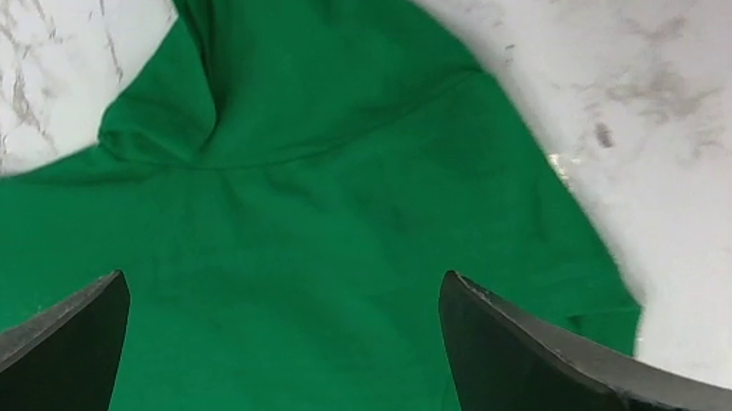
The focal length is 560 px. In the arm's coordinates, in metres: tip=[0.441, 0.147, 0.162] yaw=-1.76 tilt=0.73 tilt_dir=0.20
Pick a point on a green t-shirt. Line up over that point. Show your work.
Green t-shirt: pixel (312, 153)
Going straight down, the gripper lands at: (375, 199)
Error right in the picture ≈ -0.033 m
Error up in the picture ≈ 0.021 m
Picture right, in the arm's axes = (cos(yaw), sin(yaw)) = (cos(-1.76), sin(-1.76)) = (-0.188, -0.982)
Picture up, in the arm's axes = (-sin(yaw), cos(yaw)) = (0.982, -0.188)
Move = error right × picture right + error up × picture up = -0.033 × (-0.188, -0.982) + 0.021 × (0.982, -0.188) = (0.027, 0.028) m
Goal = tip + move = (0.441, 0.147) + (0.027, 0.028) = (0.468, 0.175) m
Length of the move = √(0.027² + 0.028²) = 0.039 m
Lined up already (within 0.02 m)? 0.039 ≥ 0.02, so no
